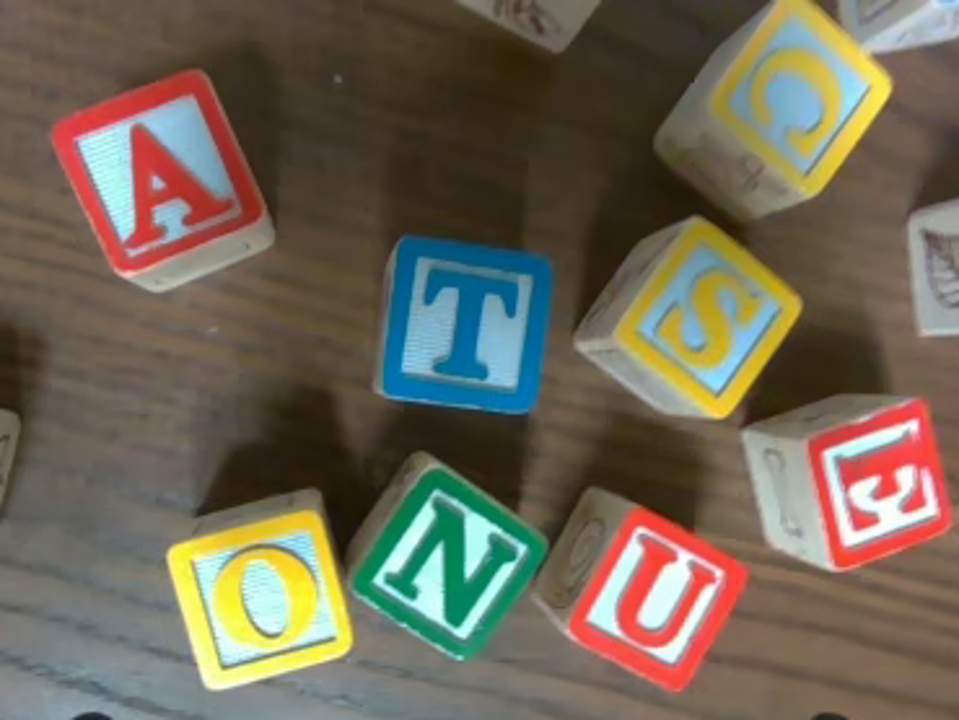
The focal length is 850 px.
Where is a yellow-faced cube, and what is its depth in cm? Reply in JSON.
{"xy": [252, 568], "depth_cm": 15.9}
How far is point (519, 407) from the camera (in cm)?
16.2
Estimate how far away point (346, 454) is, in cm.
18.9
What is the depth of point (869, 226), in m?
0.201
